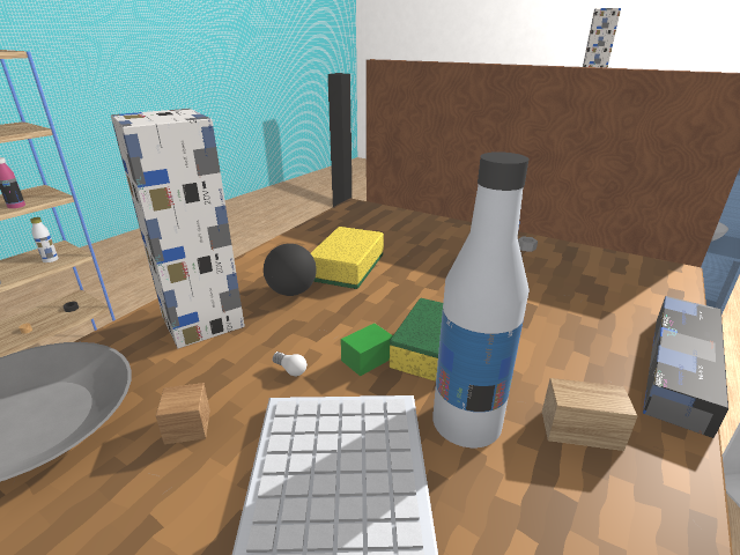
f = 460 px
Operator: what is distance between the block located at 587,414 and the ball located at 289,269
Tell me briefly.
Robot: My estimate is 0.348 metres.
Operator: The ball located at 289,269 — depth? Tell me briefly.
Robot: The depth is 0.549 metres.
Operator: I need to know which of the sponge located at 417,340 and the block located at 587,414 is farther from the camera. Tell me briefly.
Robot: It's the sponge.
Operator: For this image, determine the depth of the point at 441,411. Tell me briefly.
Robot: About 0.379 metres.
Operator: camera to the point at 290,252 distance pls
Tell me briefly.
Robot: 0.556 metres or so.
